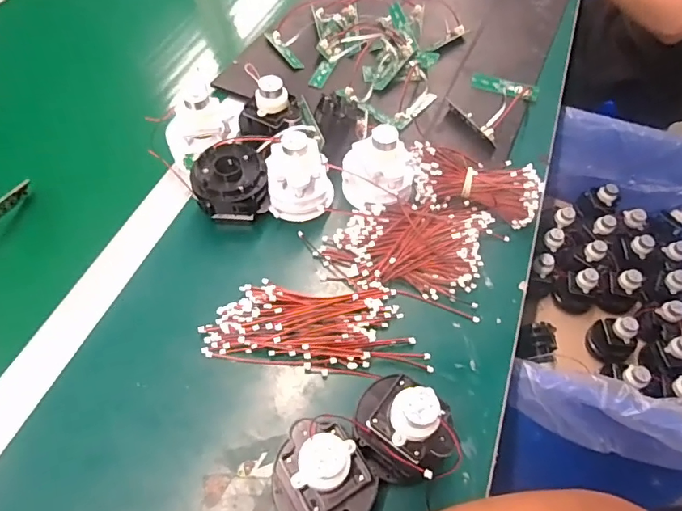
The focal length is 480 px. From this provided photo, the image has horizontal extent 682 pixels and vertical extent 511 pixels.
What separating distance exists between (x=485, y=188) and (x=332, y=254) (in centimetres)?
16.7

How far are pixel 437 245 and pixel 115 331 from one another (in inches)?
11.55

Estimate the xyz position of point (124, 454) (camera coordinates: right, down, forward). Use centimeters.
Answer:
(-15.5, 14.4, 34.7)

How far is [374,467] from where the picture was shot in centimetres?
34.8

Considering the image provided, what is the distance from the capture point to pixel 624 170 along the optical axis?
0.903 metres

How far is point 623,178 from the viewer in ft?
2.996

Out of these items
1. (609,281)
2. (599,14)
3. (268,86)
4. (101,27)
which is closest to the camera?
(268,86)

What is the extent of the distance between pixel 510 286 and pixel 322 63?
1.209ft

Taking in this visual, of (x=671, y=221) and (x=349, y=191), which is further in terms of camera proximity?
(x=671, y=221)

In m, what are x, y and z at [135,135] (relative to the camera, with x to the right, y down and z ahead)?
(-0.325, -0.190, 0.764)

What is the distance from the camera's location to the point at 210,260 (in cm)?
46.0

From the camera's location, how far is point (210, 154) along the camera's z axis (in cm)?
45.6

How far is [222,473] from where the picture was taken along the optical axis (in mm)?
356

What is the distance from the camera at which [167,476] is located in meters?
0.348

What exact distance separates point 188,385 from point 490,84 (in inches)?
19.46

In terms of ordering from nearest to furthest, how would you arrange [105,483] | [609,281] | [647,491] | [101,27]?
[105,483]
[647,491]
[101,27]
[609,281]

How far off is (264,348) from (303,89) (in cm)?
33.8

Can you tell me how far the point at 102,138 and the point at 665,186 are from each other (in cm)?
98.0

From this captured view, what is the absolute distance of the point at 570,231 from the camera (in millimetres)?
879

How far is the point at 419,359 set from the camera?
409 mm

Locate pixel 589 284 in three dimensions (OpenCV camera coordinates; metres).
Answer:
(0.415, 0.048, 0.806)

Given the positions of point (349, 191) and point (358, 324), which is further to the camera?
point (349, 191)

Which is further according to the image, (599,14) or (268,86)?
(599,14)
